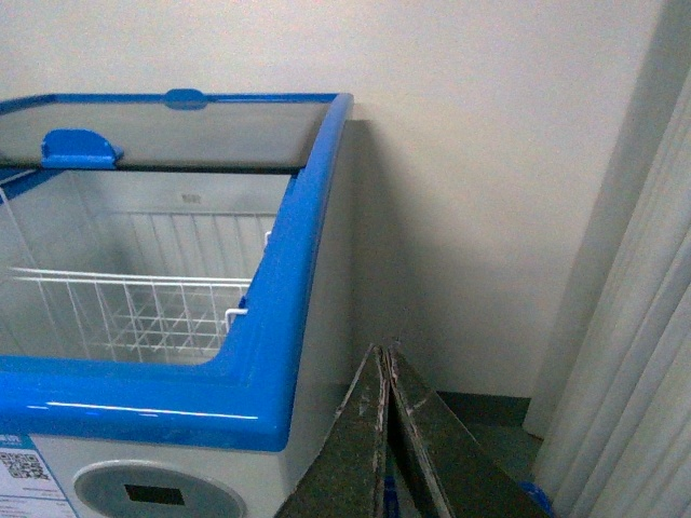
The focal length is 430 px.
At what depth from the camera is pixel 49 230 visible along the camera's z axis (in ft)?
2.21

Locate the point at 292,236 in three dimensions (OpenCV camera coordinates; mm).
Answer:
(-41, -21, 333)

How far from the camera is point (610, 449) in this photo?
674 mm

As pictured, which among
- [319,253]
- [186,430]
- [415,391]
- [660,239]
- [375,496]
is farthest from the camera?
[660,239]

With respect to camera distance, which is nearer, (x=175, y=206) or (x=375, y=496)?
(x=375, y=496)

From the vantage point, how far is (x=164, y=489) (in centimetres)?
26.9

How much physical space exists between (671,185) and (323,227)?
441mm

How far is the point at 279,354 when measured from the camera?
24.9 centimetres

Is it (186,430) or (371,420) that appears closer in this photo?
(371,420)

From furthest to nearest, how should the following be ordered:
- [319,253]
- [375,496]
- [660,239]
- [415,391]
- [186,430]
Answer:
[660,239] > [319,253] > [186,430] > [415,391] > [375,496]

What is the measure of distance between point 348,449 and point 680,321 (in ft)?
1.98

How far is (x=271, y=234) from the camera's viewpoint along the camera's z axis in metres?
0.35

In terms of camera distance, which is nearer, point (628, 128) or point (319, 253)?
point (319, 253)

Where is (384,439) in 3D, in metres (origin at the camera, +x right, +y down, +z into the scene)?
(0.006, 0.028, 0.069)

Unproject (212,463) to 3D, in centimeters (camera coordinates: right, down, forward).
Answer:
(-7.8, 11.6, 24.9)

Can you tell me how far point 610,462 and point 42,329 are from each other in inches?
35.48

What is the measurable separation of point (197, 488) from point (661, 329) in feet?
1.88

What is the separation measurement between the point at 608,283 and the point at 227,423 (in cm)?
66.0

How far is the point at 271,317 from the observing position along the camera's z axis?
27.1cm

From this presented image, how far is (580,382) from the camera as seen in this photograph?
74.1 cm

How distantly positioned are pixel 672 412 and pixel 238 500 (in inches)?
21.02

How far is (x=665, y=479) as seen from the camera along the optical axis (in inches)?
21.02

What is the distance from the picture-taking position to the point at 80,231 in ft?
2.44
